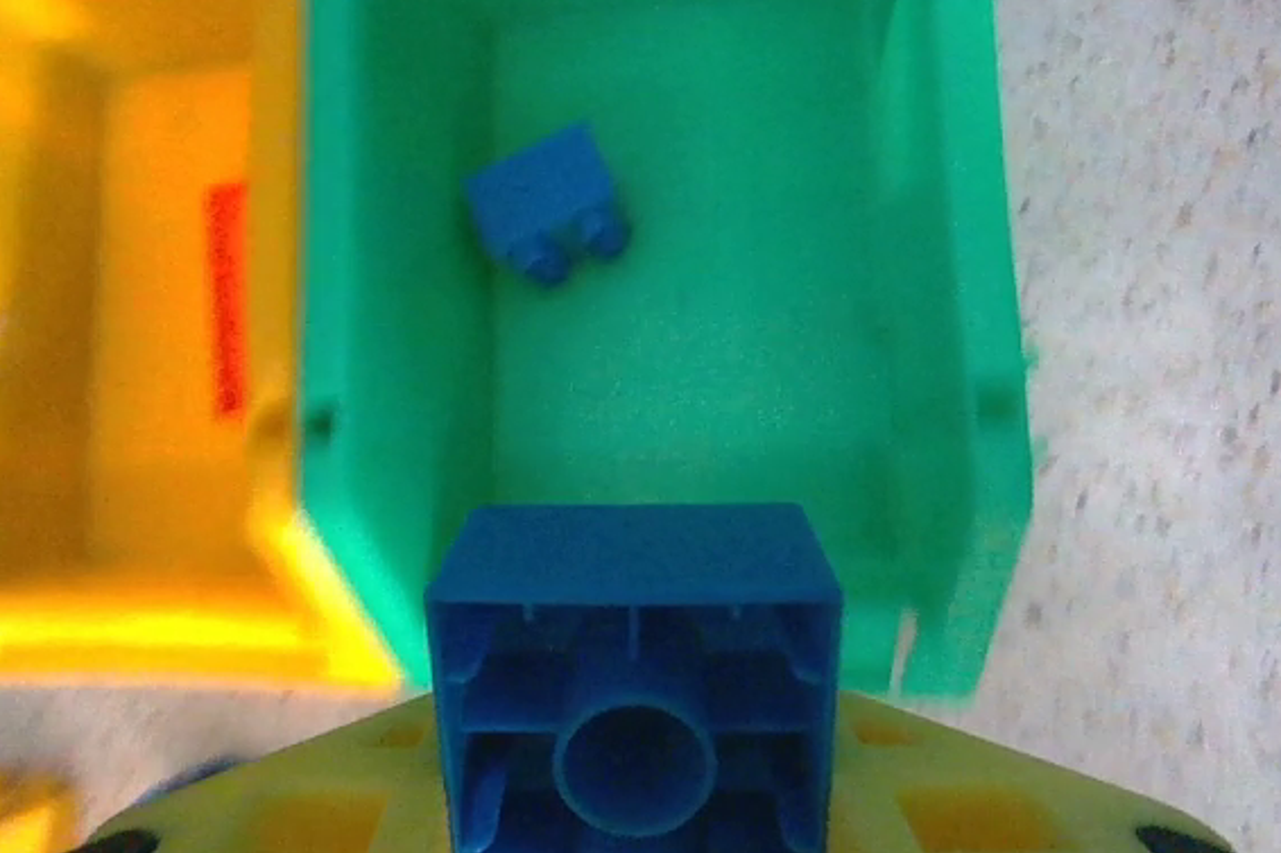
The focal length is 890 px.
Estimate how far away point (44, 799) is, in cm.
23.6
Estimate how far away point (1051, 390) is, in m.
0.21
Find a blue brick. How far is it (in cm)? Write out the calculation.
Pixel: (634, 659)
Opposite edges: (437, 724), (831, 724)
Span in pixels = 831 − 437 = 394 px
Actual span ≈ 3.0 cm
Depth = focal length × actual span / span in pixels = 890 × 3.0 / 394 = 6.8 cm
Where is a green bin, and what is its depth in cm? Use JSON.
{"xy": [766, 28], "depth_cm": 22.3}
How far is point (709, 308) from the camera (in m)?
0.22
